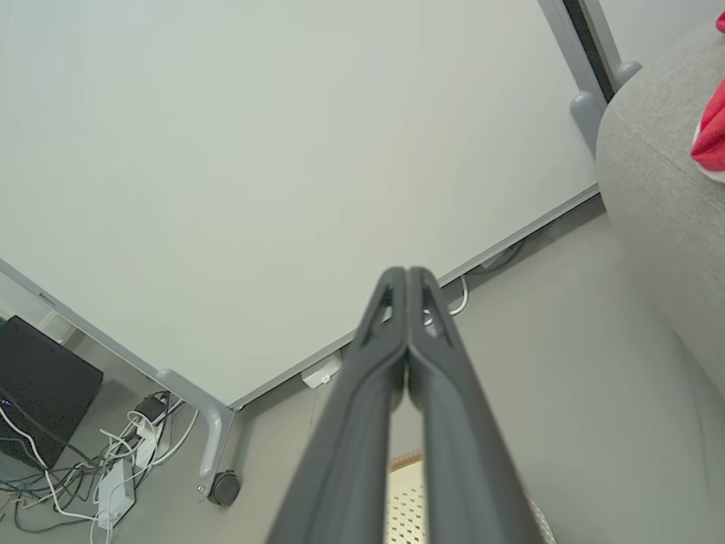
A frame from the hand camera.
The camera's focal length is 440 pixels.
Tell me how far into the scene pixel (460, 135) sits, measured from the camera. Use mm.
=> 678 mm
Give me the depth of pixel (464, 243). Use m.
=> 0.790 m
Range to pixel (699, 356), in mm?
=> 349 mm
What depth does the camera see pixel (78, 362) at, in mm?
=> 2206 mm
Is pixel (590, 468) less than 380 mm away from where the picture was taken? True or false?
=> False
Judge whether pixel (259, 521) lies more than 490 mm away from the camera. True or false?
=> True
